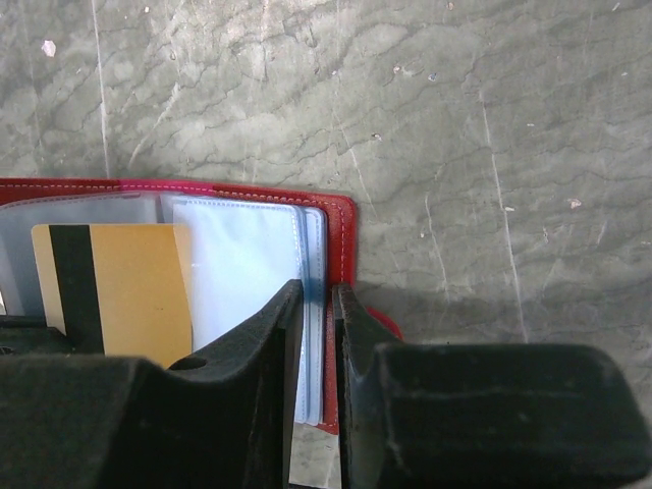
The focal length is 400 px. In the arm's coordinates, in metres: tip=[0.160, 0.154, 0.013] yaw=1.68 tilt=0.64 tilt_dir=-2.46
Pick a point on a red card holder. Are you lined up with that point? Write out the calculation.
Red card holder: pixel (338, 208)
Spot straight below the gripper: (327, 284)
Error right in the image: about 0.002 m
Error up in the image: about 0.030 m
Image right, in the arm's axes = (cos(yaw), sin(yaw)) = (cos(1.68), sin(1.68)) = (-0.109, 0.994)
Image up, in the arm's axes = (-sin(yaw), cos(yaw)) = (-0.994, -0.109)
Move = error right * image right + error up * image up = 0.002 * (-0.109, 0.994) + 0.030 * (-0.994, -0.109) = (-0.030, -0.001) m
Target = tip + move = (0.160, 0.154) + (-0.030, -0.001) = (0.130, 0.153) m
Length of the move = sqrt((-0.030)^2 + (-0.001)^2) = 0.030 m
Lined up (within 0.02 m)? 0.030 >= 0.02, so no
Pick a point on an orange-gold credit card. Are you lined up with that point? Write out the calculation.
Orange-gold credit card: pixel (114, 280)
Spot straight below the gripper: (327, 284)
Error right in the image: about -0.081 m
Error up in the image: about -0.002 m
Image right, in the arm's axes = (cos(yaw), sin(yaw)) = (cos(1.68), sin(1.68)) = (-0.109, 0.994)
Image up, in the arm's axes = (-sin(yaw), cos(yaw)) = (-0.994, -0.109)
Move = error right * image right + error up * image up = -0.081 * (-0.109, 0.994) + (-0.002) * (-0.994, -0.109) = (0.011, -0.080) m
Target = tip + move = (0.160, 0.154) + (0.011, -0.080) = (0.171, 0.074) m
Length of the move = sqrt(0.011^2 + (-0.080)^2) = 0.081 m
Lined up (within 0.02 m)? 0.081 >= 0.02, so no
